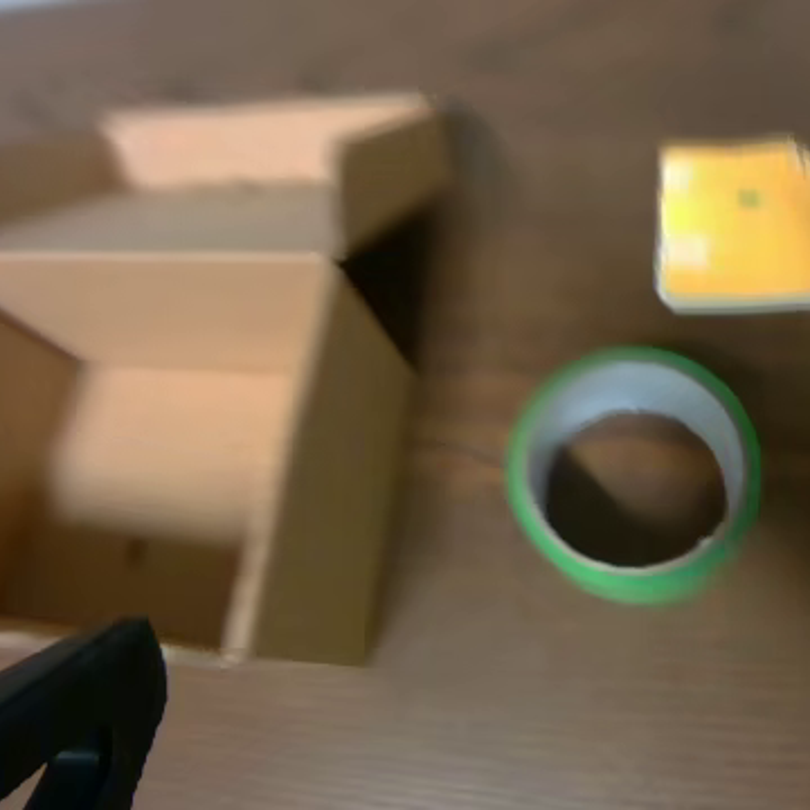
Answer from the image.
In the photo, the box at (111, 435) is found to the left of the gripper.
Counting only the direction the gripper points, the box at (111, 435) is ahead of the jaw tips by 0.248 m.
